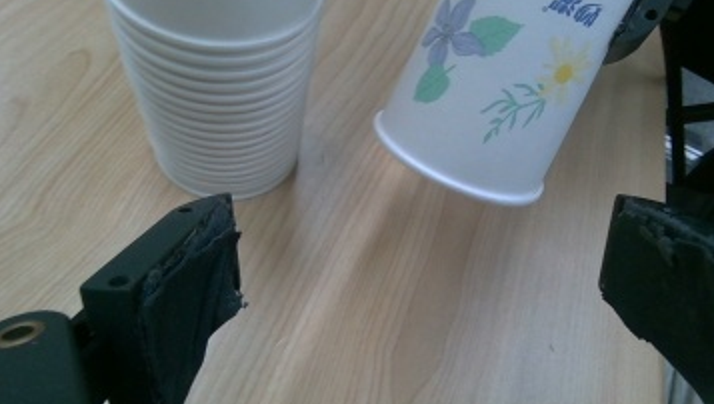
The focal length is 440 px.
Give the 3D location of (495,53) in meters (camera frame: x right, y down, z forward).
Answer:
(0.039, -0.043, 0.123)

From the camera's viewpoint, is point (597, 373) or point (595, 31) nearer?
point (595, 31)

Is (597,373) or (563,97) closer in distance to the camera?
(563,97)

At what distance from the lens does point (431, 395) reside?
7.35 inches

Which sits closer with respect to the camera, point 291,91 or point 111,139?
point 291,91

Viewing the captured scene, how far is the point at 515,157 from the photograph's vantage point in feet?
0.428

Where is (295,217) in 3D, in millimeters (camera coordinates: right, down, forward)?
(-30, 8, 217)

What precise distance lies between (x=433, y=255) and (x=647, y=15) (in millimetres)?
135

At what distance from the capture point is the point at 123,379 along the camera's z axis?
6.6 cm

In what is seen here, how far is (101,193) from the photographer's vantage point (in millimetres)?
203

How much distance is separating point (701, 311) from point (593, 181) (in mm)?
227

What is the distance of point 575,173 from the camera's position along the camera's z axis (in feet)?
0.891

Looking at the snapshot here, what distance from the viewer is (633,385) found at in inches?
8.16

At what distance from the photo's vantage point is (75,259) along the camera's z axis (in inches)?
7.35

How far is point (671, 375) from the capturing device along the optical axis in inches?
8.57

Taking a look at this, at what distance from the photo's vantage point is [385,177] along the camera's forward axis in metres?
0.240

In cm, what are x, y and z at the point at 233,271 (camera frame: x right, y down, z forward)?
(-2.6, 1.4, 9.1)

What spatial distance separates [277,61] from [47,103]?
0.145 meters

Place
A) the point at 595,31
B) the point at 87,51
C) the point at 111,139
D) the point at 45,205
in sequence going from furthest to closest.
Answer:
the point at 87,51 → the point at 111,139 → the point at 45,205 → the point at 595,31

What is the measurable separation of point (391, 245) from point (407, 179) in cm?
4.3

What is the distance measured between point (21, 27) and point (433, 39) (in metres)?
0.234

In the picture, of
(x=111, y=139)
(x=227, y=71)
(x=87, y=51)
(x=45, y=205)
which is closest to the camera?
(x=227, y=71)

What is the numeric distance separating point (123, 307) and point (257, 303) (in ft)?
0.442
